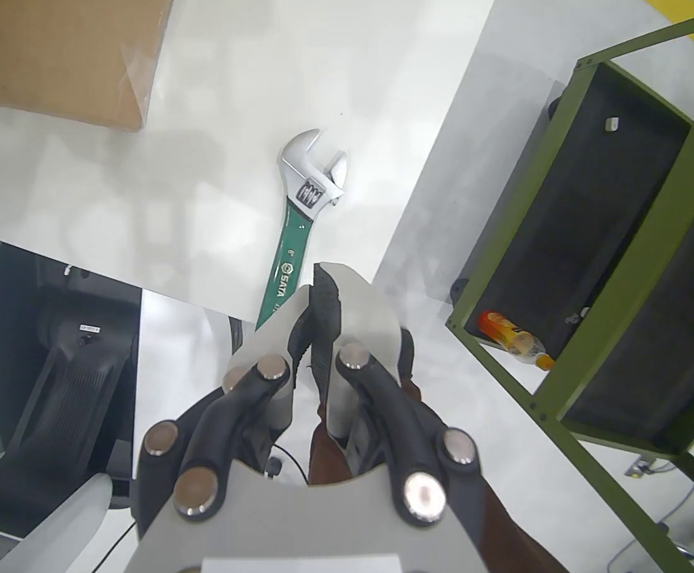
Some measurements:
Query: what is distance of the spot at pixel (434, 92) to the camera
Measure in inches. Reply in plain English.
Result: The camera is separated from the spot at pixel (434, 92) by 7.0 in.
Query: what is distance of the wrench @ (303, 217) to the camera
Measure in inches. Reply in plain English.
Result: The camera is separated from the wrench @ (303, 217) by 7.5 in.
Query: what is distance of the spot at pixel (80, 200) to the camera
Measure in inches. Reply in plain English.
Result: The camera is separated from the spot at pixel (80, 200) by 7.0 in.
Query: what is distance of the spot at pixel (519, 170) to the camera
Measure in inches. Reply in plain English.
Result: The camera is separated from the spot at pixel (519, 170) by 31.9 in.
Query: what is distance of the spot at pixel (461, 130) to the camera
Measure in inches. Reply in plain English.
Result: The camera is separated from the spot at pixel (461, 130) by 29.9 in.
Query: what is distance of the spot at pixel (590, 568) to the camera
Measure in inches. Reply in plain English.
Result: The camera is separated from the spot at pixel (590, 568) by 63.2 in.
